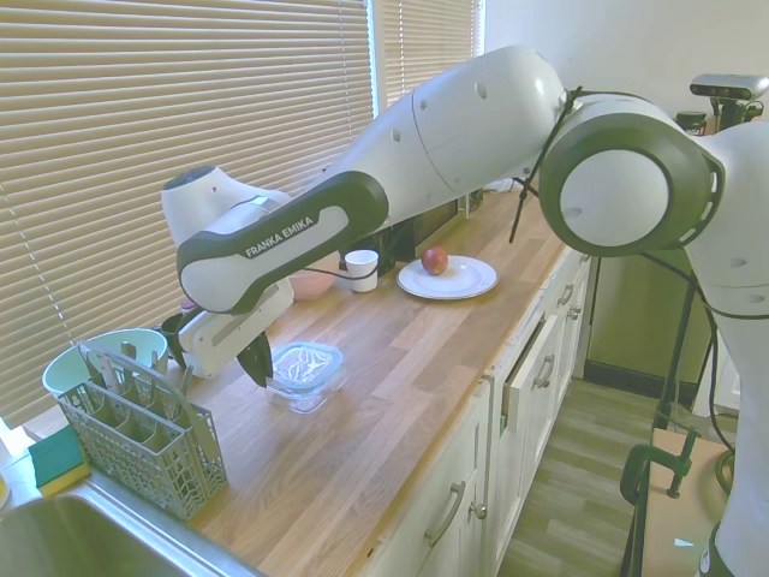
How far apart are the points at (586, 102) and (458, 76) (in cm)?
11.1
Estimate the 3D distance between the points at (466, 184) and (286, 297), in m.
0.410
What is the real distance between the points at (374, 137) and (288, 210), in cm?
10.4
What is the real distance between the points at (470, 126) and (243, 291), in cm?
27.6
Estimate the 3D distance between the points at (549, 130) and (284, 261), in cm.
26.9
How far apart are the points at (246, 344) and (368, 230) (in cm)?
35.4
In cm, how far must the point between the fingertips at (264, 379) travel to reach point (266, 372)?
1.9
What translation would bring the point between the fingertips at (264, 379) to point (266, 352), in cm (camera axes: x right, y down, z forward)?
0.8, -4.6, -2.5
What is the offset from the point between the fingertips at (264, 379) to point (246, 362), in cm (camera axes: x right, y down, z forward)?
-1.7, -3.4, -4.2
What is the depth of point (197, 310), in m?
0.626
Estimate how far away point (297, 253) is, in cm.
46.3
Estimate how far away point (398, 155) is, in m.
0.425
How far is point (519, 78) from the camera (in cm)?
38.0
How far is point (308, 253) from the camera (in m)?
0.461
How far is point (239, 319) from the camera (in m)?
0.680
